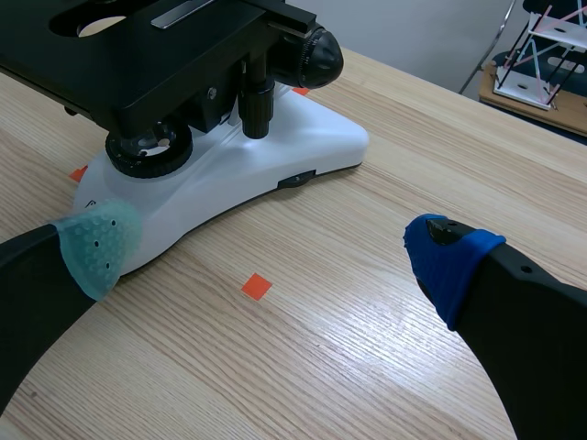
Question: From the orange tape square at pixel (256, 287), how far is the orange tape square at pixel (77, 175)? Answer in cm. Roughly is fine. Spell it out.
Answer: Twenty-two centimetres

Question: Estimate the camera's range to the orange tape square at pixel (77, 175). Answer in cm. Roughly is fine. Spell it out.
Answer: Thirty-six centimetres

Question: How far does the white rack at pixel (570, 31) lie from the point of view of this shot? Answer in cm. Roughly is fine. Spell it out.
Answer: Eighty-six centimetres

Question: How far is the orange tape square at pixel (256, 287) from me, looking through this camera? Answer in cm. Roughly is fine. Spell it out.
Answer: Thirty-one centimetres

